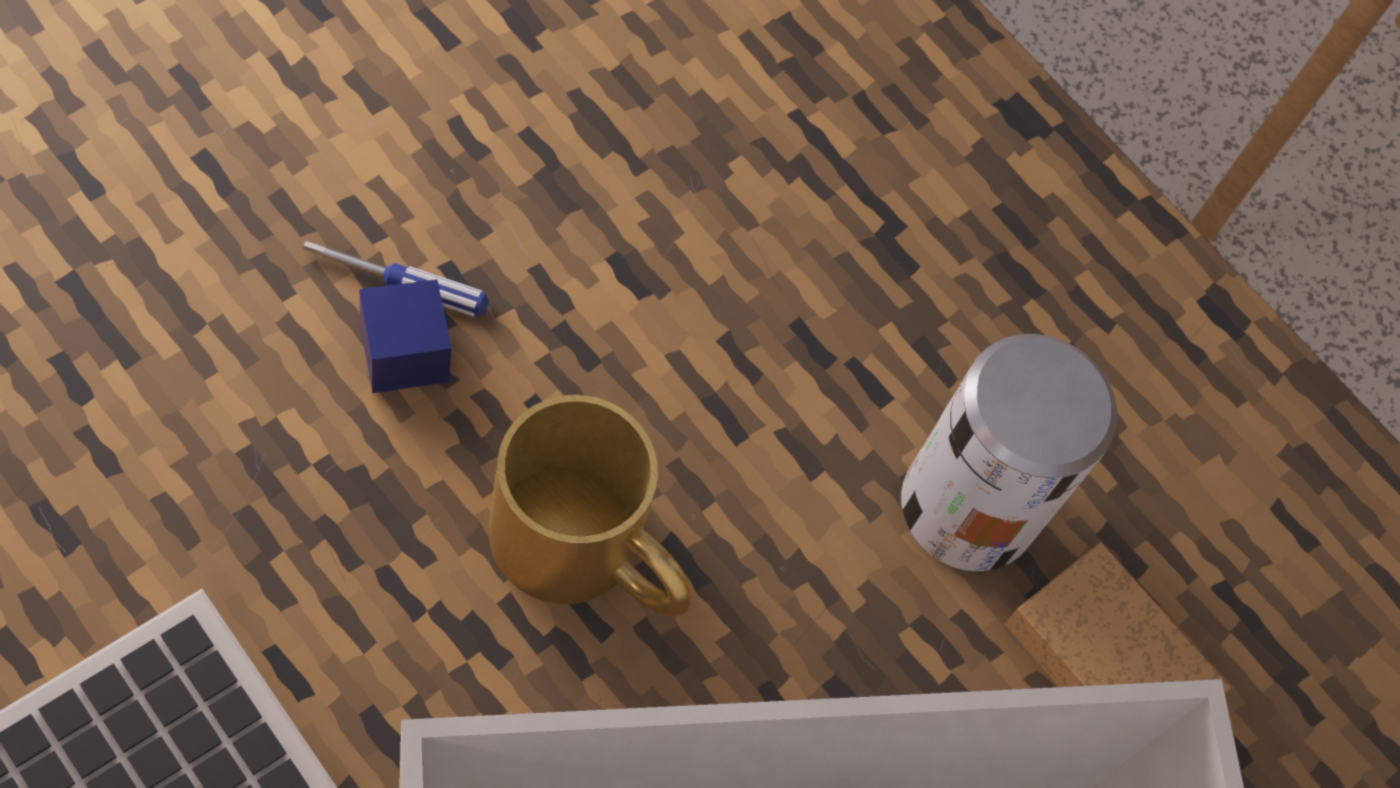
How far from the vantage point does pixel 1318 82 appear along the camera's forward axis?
173.3 cm

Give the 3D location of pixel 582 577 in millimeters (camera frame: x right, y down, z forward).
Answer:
(-51, 79, 865)

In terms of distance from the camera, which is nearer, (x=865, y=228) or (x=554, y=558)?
(x=554, y=558)

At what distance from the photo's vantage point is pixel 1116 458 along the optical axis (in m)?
0.965

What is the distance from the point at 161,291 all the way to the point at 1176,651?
49.4 cm

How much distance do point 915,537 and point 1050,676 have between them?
8.8 cm

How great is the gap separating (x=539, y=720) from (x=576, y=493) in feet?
0.747

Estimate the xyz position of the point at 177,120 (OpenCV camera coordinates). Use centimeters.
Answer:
(-25.4, -13.3, 97.1)

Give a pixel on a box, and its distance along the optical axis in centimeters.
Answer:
[1104, 630], 90.1 centimeters

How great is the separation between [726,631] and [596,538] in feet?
0.335

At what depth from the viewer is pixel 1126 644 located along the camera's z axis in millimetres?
900

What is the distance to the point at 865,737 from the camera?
74.3cm

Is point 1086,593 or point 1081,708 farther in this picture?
point 1086,593

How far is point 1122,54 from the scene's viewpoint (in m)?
2.071

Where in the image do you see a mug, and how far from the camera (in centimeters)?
(580, 492), 91.4 centimeters

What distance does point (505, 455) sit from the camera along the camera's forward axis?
0.838m

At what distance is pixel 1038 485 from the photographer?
831 mm

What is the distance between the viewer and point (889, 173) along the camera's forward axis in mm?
1016

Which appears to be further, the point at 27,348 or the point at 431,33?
the point at 431,33
